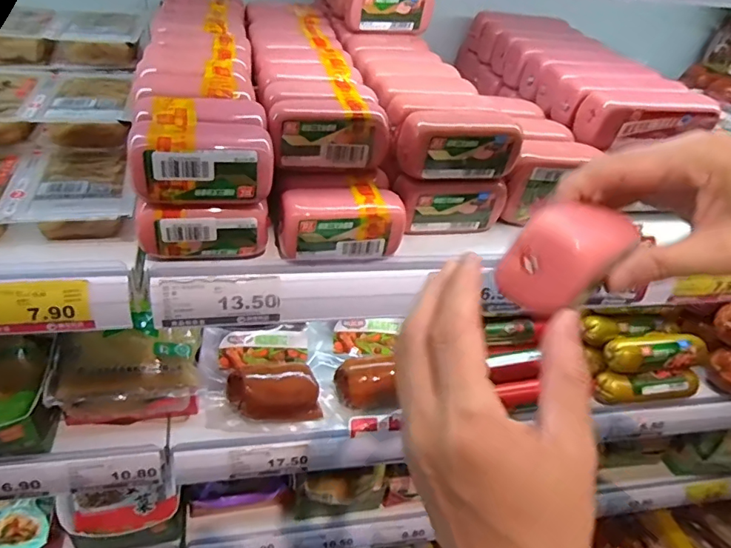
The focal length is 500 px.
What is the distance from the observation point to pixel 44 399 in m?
0.457

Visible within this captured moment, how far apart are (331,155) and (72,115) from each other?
0.227 metres

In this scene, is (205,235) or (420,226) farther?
(420,226)

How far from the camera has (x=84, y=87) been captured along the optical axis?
0.455 m

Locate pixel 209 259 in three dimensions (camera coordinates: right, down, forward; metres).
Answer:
(-0.124, -0.011, 0.383)

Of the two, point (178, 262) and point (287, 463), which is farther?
point (287, 463)

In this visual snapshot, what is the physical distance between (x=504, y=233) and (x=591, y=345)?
0.922ft

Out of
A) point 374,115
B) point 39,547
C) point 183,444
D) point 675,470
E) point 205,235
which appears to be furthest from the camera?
point 675,470

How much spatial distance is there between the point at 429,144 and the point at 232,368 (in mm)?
340

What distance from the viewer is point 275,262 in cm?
40.4

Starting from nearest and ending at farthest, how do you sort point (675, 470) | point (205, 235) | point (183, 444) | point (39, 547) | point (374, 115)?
point (205, 235), point (374, 115), point (183, 444), point (39, 547), point (675, 470)

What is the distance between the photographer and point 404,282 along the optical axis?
430 mm

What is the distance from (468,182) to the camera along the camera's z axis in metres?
0.445

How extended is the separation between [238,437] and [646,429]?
0.520 m

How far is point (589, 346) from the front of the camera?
68.3 centimetres

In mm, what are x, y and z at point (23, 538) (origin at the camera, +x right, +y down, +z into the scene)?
(-430, 332, 586)

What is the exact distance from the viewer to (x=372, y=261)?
1.366 ft

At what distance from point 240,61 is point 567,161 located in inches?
12.35

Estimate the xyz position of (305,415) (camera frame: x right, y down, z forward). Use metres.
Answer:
(-0.069, 0.161, 0.562)

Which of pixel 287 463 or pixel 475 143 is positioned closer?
pixel 475 143

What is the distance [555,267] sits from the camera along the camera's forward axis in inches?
10.59

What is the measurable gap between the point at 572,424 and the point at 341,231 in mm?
218

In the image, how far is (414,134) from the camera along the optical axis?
0.417 m
